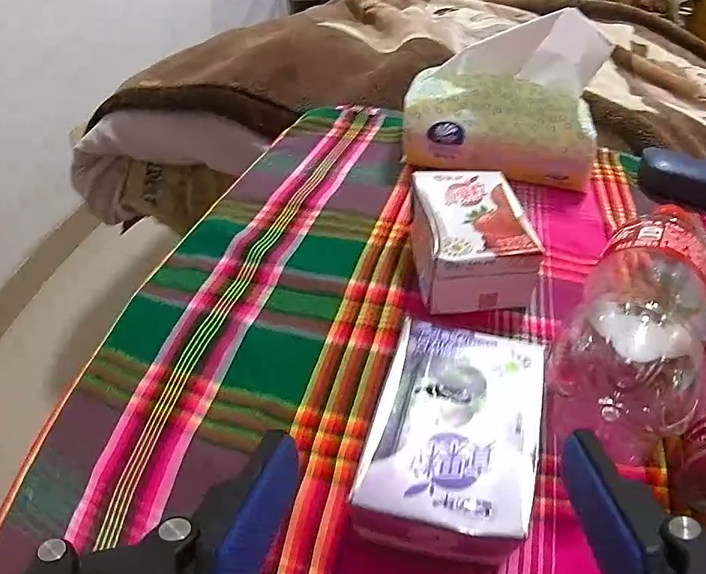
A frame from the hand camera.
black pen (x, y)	not in this picture
measured distance the bottle @ column 641, row 330 to pixel column 324, row 250	6.7 inches
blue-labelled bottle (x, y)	not visible
measured depth of pixel column 364, row 373	7.5 inches
pixel column 192, row 58 distance to camera	23.0 inches
